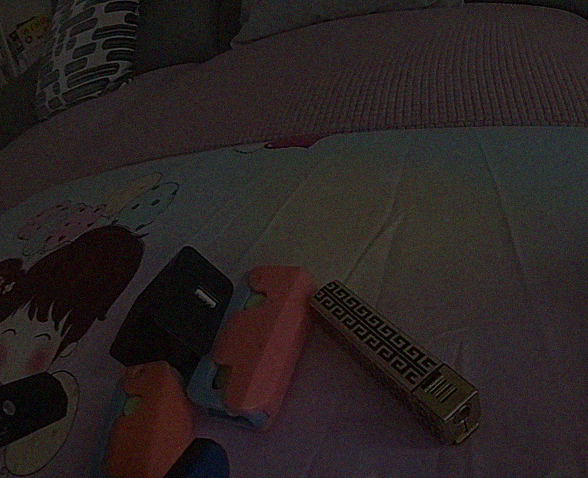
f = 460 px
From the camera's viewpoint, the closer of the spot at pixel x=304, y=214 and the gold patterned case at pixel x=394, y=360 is the gold patterned case at pixel x=394, y=360.
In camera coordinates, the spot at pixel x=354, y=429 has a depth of 6 in.
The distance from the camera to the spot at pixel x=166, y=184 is 14 in.
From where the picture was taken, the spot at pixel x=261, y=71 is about 23 in away.
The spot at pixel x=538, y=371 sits 5 in from the camera.
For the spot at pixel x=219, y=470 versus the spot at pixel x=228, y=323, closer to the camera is the spot at pixel x=219, y=470.
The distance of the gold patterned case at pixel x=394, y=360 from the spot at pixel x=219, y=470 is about 3 in.
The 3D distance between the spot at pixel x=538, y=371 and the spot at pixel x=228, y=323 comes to 5 in.
